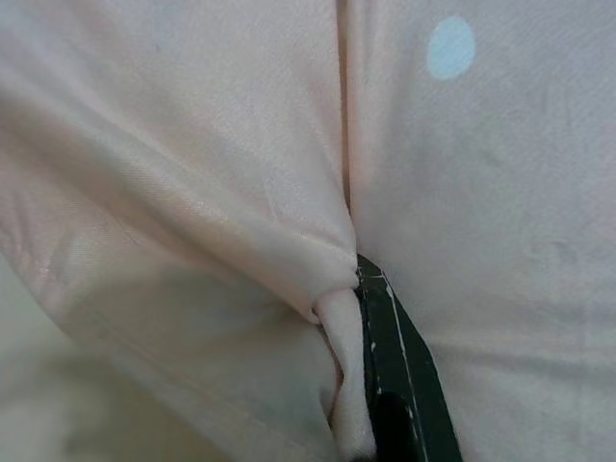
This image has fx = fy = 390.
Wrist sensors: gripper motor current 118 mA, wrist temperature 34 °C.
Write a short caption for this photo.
Gripper pinching a fold of cloth

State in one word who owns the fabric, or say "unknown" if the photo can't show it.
Unknown

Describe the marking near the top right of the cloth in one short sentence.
There is a pale, whitish oval spot on the cloth.

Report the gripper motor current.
118 mA

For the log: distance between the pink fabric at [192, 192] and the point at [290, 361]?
0.041m

